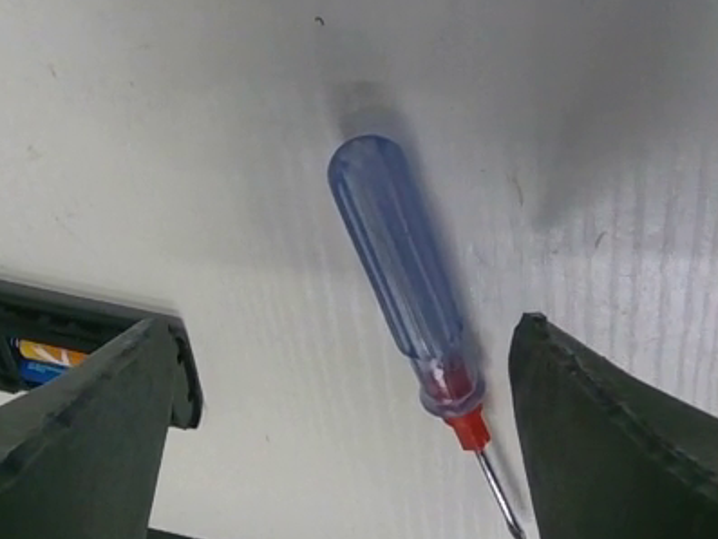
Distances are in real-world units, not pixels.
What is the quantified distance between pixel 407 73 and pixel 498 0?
0.072 ft

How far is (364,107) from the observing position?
0.497 ft

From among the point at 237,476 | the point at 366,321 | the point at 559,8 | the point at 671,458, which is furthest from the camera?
the point at 237,476

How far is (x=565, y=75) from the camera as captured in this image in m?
0.14

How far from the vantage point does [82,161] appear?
0.605ft

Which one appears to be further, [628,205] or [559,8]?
[628,205]

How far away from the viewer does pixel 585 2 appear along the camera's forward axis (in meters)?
0.12

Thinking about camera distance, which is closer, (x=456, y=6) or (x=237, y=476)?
(x=456, y=6)

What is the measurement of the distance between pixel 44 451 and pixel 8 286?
0.16m

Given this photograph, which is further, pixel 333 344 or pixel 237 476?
pixel 237 476

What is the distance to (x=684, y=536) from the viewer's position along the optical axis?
74 millimetres

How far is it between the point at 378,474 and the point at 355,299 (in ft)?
0.23

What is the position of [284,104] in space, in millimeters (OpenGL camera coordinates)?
(-15, 33, -156)

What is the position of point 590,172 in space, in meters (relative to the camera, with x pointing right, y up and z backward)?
(0.043, 0.018, -0.146)

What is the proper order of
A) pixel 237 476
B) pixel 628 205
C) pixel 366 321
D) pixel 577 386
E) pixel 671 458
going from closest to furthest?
pixel 671 458 < pixel 577 386 < pixel 628 205 < pixel 366 321 < pixel 237 476

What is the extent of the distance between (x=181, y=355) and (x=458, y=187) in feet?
0.34

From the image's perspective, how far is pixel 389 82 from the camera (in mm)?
146

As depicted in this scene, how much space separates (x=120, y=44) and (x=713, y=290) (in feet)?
0.43

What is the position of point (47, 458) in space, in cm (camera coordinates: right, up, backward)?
(-3.4, -2.1, -8.6)

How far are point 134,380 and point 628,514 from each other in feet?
0.24

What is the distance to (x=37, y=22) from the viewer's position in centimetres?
16.1

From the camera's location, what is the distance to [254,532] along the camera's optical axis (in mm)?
283

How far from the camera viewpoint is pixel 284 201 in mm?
174
